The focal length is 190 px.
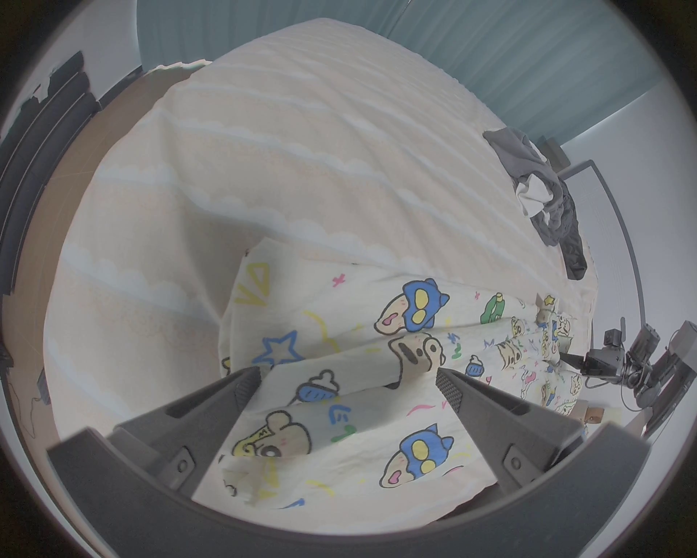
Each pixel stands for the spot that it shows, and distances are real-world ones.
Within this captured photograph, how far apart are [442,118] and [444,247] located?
0.319m

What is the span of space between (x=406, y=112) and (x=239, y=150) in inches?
10.18

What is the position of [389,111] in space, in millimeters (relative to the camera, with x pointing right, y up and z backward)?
(58, 238, -208)

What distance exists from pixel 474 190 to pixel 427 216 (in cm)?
14.1

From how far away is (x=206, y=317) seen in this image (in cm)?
9.1

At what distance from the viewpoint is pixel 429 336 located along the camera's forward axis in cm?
10.9

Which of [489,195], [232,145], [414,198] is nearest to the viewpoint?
[232,145]

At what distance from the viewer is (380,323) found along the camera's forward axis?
104 mm

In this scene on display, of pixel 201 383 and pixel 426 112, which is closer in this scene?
pixel 201 383

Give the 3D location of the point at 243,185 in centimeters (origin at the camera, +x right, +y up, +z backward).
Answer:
(-7.6, 6.9, -11.8)

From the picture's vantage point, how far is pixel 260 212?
0.118 metres

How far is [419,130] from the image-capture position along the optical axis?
0.727 ft

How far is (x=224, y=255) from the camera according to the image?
0.103 meters

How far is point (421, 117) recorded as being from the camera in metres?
0.241

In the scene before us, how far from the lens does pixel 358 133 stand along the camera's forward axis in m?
0.171

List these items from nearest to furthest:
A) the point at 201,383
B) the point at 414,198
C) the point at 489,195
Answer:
the point at 201,383 → the point at 414,198 → the point at 489,195

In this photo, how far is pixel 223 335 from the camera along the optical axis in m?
0.091

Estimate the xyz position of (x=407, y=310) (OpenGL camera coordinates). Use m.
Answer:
(0.037, -0.020, -0.115)

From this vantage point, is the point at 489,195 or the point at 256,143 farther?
the point at 489,195

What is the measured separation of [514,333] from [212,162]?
31.8 centimetres

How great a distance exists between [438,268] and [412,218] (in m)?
0.052

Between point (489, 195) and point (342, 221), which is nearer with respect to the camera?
point (342, 221)

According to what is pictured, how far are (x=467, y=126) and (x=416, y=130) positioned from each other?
260mm
